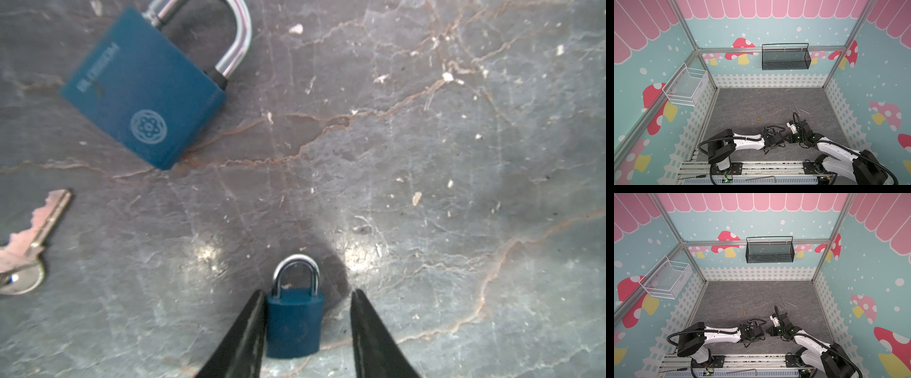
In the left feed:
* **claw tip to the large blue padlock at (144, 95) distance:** 9.7 cm
